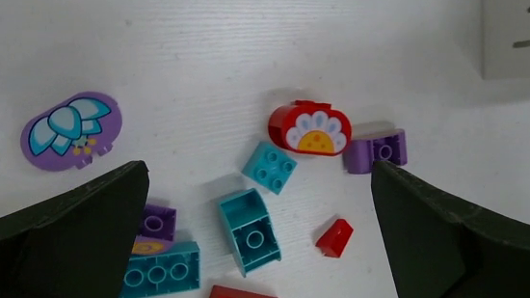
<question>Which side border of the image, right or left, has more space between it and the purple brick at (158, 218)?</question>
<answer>right</answer>
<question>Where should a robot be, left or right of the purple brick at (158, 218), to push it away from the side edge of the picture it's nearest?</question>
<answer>left</answer>
